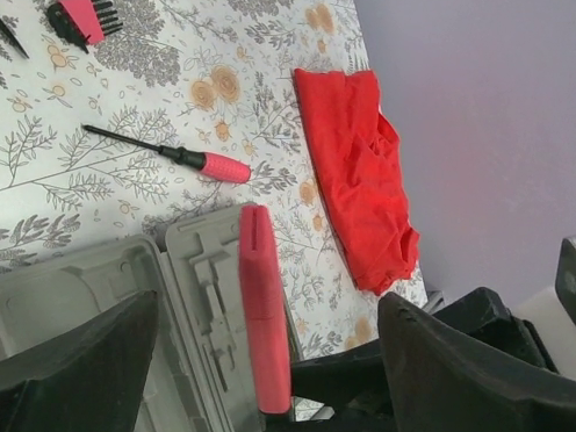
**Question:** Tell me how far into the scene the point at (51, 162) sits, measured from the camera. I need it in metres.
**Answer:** 0.312

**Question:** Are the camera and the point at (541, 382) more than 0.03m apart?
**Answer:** yes

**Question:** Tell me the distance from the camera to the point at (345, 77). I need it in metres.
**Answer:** 0.621

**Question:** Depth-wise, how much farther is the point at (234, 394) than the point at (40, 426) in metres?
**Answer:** 0.315

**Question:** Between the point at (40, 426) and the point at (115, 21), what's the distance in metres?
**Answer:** 0.377

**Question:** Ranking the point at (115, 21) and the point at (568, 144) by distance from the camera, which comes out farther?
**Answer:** point at (568, 144)

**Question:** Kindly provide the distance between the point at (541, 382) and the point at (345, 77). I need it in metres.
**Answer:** 0.588

